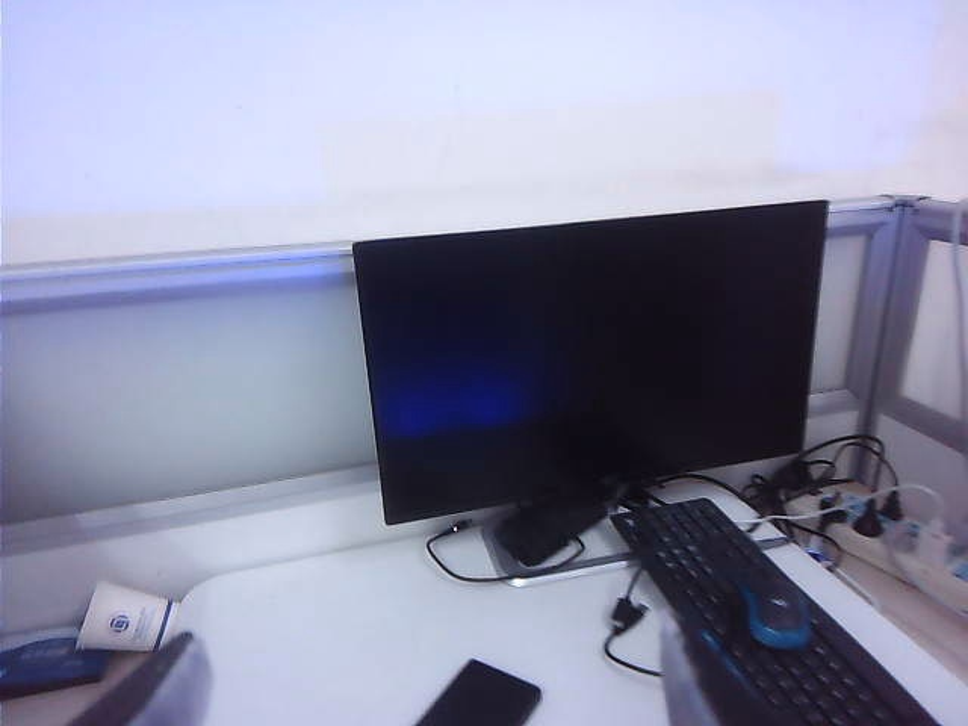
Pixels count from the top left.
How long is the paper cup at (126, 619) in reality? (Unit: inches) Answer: ~3.4 inches
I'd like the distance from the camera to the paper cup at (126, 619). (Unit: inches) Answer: ~29.2 inches
